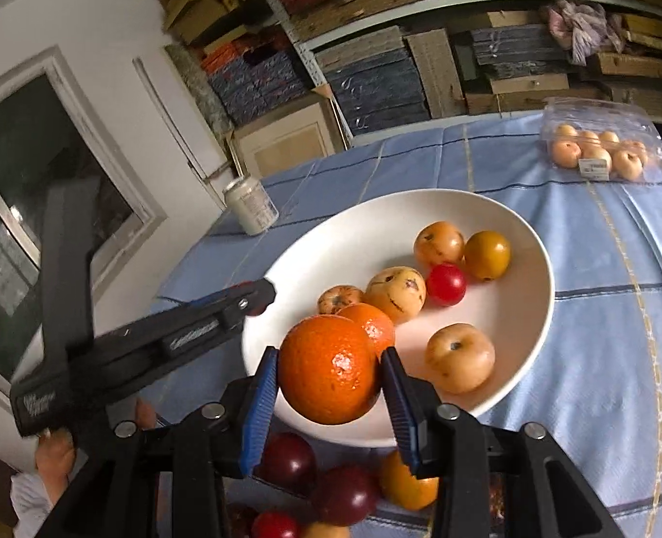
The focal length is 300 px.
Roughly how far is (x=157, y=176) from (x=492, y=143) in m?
1.393

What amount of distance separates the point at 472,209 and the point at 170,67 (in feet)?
5.512

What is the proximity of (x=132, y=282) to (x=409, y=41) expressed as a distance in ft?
5.081

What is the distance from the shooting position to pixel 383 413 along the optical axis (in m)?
0.173

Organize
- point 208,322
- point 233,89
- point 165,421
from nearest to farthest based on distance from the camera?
point 208,322 → point 165,421 → point 233,89

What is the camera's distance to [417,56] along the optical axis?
37.74 inches

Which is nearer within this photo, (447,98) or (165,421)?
(165,421)

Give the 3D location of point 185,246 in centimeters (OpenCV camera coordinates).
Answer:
(-71.8, -11.9, 135.6)

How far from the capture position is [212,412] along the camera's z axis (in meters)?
0.072

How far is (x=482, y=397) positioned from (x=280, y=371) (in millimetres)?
108

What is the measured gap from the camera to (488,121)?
0.431m

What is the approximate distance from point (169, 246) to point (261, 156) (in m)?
0.641

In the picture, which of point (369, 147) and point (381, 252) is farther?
point (369, 147)

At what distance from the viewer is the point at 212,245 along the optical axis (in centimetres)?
52.1

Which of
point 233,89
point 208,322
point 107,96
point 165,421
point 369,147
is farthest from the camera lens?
point 233,89

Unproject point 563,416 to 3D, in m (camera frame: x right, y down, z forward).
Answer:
(0.143, 0.088, 0.124)

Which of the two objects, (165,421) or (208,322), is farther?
(165,421)

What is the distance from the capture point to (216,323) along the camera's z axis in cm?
12.6

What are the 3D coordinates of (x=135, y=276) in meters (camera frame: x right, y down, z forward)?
(-0.862, 0.024, 1.119)

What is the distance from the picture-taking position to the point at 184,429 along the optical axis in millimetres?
63

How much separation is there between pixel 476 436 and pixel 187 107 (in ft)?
5.654

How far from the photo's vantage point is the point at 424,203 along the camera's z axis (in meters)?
0.298

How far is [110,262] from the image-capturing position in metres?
1.104
